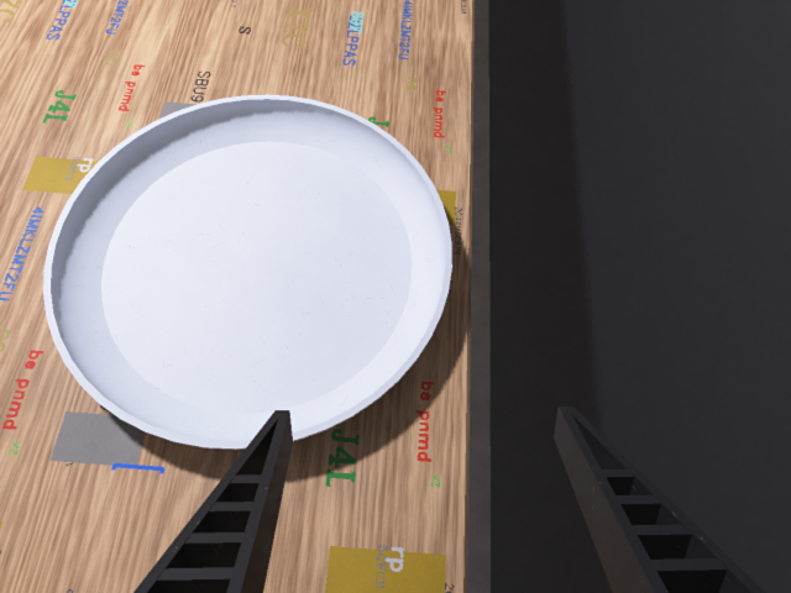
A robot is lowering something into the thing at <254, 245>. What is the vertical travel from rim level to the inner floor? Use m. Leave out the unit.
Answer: 0.018
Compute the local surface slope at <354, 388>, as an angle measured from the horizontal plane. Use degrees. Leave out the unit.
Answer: 30
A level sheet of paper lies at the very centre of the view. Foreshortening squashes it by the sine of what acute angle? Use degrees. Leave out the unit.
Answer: 65
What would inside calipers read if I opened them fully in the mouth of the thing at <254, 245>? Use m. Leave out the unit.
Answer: 0.192
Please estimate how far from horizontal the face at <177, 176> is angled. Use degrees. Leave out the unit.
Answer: 0
